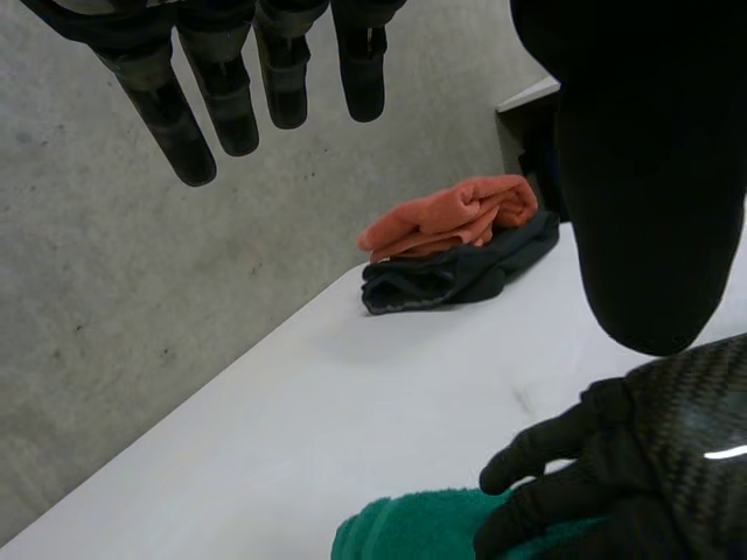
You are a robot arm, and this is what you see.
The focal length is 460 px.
A grasp on the towel seen at (460,215) requires a jaw opening of about 67 mm.
In this image, the depth of the towel seen at (460,215) is roughly 536 mm.
Lengthwise, the towel seen at (460,215) comes in at around 238 mm.
